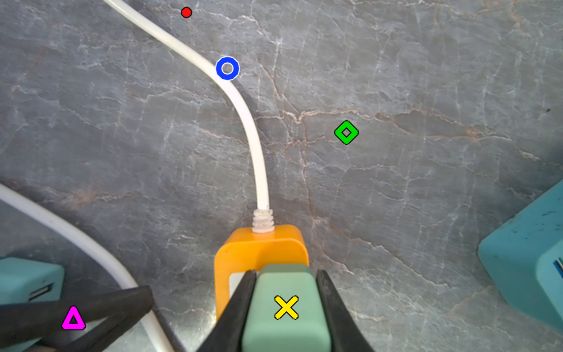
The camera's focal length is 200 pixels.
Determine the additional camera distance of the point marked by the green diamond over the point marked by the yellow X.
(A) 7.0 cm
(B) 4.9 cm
A
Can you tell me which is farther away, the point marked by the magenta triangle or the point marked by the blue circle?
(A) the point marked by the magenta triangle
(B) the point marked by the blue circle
B
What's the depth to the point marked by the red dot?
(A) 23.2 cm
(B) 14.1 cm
B
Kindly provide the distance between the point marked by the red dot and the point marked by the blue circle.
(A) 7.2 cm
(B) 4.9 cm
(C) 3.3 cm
B
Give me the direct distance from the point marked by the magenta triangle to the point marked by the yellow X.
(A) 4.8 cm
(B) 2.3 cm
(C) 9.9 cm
C
